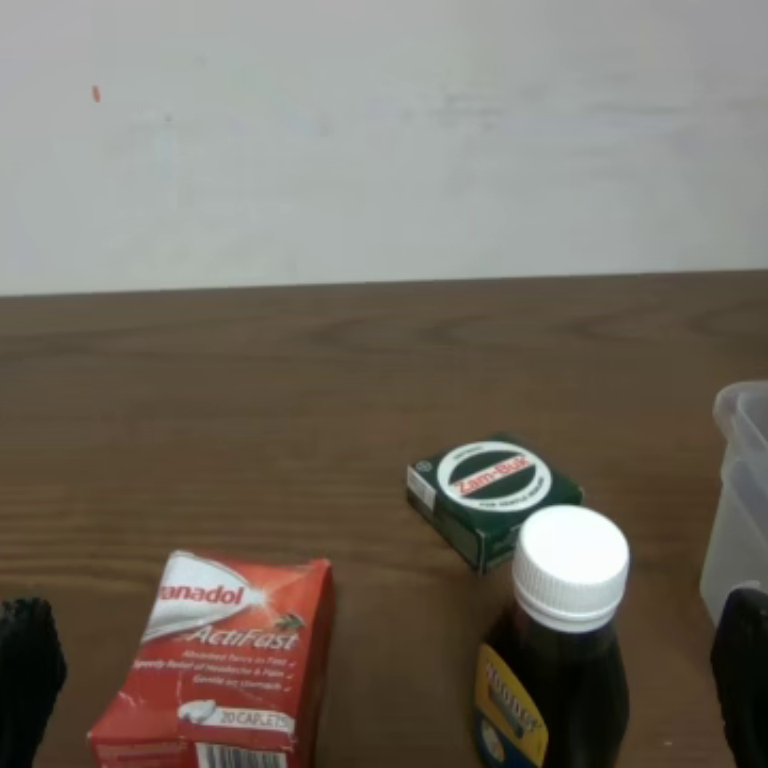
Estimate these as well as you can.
If each object's y is its pixel distance from the top edge of the image, which is nearer zero, the bottle at pixel x=551, y=696 or the white cap at pixel x=570, y=566? the white cap
If the camera pans left, does the white cap at pixel x=570, y=566 leave the frame earlier or later than whatever is at the centre right now? earlier
